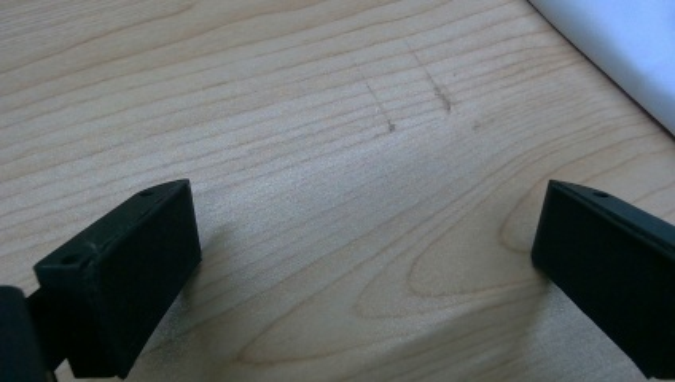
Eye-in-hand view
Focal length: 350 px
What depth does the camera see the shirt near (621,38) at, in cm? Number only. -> 11.5
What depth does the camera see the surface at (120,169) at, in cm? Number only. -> 10.7
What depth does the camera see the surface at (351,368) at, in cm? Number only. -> 8.4
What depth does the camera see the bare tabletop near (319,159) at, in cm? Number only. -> 10.8
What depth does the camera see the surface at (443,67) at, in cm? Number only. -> 12.3
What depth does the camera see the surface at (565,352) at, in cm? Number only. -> 8.5
